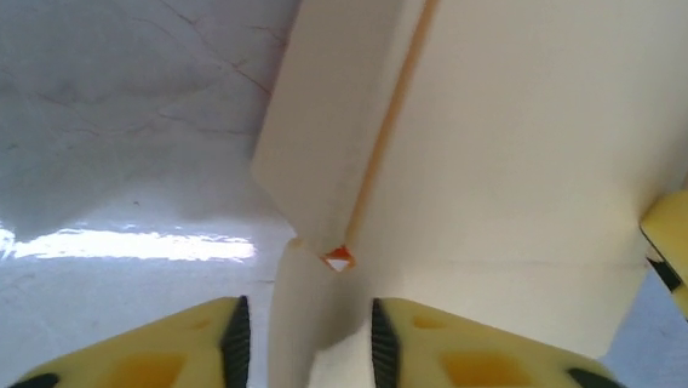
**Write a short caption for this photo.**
Cream item on a marbled surface

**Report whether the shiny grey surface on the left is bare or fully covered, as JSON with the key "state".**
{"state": "bare"}

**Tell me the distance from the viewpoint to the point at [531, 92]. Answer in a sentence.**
It's roughly 10.3cm from the lens.

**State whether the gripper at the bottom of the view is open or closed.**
The gripper is open.

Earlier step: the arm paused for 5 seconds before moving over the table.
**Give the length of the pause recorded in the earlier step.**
5 seconds

